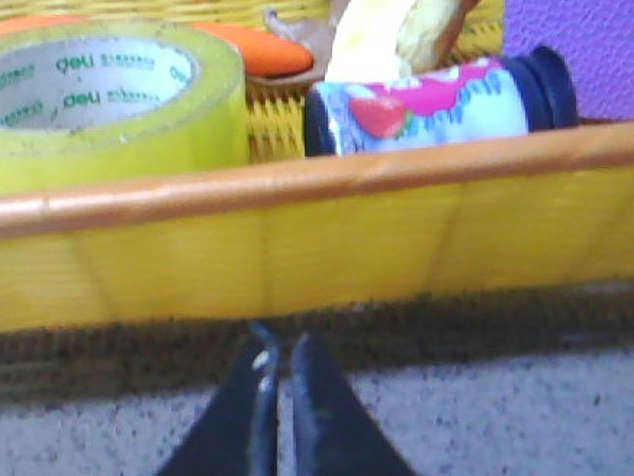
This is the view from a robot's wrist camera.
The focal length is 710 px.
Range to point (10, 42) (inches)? Around 10.0 inches.
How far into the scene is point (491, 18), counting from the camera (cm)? Around 39.9 centimetres.
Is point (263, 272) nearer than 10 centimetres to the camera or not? No.
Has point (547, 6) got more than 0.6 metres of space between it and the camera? No.
